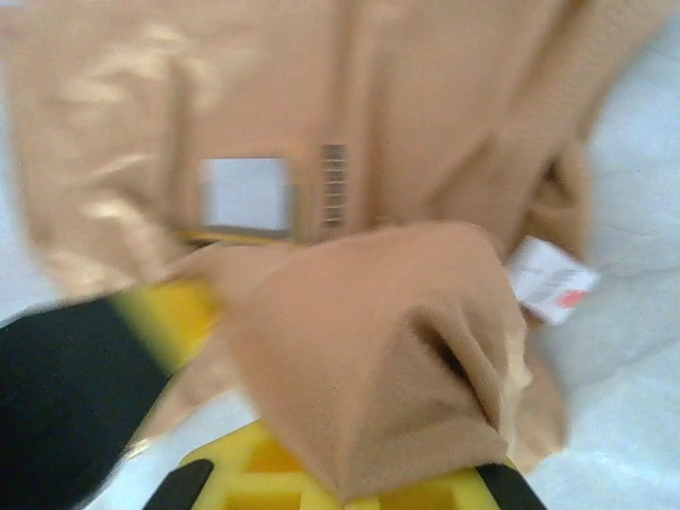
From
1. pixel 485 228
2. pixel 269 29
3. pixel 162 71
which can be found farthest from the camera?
pixel 162 71

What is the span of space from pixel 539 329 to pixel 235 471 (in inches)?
6.27

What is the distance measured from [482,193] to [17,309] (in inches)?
20.44

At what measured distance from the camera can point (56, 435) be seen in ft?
0.417

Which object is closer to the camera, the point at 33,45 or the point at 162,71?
the point at 162,71

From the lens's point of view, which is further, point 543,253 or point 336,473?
point 543,253

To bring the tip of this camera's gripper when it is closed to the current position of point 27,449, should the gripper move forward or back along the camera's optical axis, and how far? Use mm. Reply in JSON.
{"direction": "forward", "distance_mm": 30}

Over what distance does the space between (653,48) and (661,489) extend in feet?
0.562

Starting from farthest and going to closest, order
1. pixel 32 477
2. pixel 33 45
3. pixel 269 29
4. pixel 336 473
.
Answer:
pixel 33 45
pixel 269 29
pixel 32 477
pixel 336 473

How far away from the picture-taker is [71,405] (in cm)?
13.1

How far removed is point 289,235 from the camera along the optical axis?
0.245 m

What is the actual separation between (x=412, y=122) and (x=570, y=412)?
149mm

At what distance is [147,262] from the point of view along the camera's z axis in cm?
32.4

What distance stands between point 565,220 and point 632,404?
0.080 meters

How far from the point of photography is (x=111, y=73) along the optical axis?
31.2cm

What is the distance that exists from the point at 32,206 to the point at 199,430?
0.283 meters

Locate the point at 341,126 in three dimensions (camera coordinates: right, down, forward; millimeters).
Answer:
(3, -67, 217)

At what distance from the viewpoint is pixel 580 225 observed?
0.535 feet

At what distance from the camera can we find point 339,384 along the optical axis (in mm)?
70

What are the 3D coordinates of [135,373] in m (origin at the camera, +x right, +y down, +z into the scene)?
(-0.068, 0.040, 0.140)

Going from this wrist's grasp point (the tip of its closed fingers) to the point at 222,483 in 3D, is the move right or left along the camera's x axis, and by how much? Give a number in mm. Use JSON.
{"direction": "left", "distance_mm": 17}

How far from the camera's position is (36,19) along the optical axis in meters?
0.352

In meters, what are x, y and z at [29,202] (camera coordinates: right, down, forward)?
(-0.305, -0.054, 0.413)

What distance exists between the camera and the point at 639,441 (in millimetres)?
170

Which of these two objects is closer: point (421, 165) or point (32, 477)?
point (32, 477)

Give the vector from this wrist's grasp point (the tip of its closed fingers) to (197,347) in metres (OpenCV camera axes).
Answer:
(-0.053, -0.001, 0.063)

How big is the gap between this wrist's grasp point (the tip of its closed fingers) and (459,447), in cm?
3.3
